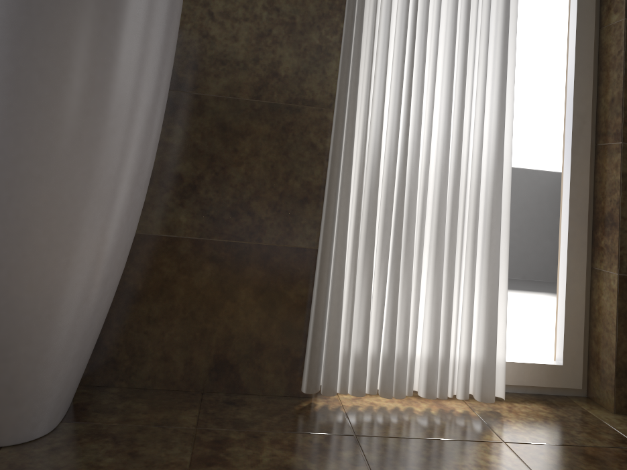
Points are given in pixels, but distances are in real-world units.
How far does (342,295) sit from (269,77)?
0.57m

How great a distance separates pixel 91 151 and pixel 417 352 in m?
0.95

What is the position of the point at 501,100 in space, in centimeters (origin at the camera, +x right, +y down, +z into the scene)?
(49, -35, 148)

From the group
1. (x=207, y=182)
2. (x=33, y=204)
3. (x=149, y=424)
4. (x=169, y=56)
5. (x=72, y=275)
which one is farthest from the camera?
(x=207, y=182)

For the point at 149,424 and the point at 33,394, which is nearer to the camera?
the point at 33,394

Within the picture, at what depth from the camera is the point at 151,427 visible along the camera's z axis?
129 centimetres

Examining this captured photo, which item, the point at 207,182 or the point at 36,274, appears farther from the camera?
the point at 207,182

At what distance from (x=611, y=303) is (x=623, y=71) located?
2.10ft

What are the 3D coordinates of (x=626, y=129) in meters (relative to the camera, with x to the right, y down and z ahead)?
(0.87, -0.29, 1.58)

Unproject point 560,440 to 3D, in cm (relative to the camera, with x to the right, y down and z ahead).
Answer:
(56, 45, 144)

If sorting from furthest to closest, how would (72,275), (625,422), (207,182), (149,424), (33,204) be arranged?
(625,422)
(207,182)
(149,424)
(72,275)
(33,204)

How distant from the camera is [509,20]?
1468mm

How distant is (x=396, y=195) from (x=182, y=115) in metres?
0.58

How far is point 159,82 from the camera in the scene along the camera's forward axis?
3.77 ft

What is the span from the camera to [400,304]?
1.50m

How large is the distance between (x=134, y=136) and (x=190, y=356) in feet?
2.00

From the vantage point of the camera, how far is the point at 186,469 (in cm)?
114

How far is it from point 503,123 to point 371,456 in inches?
32.9

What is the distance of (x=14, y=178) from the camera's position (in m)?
1.00

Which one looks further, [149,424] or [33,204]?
[149,424]

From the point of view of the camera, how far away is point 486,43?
4.82 feet

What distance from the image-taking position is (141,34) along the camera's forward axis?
3.48ft

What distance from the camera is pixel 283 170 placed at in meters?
1.48
